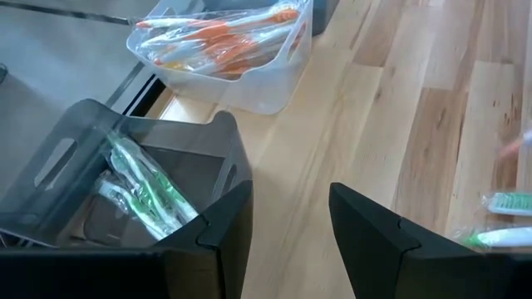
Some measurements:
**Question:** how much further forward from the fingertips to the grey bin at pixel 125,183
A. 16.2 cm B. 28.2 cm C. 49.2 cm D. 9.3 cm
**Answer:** A. 16.2 cm

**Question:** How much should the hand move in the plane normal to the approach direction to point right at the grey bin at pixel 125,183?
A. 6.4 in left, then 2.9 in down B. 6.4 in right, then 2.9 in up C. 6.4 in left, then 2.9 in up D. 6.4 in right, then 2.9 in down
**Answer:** A. 6.4 in left, then 2.9 in down

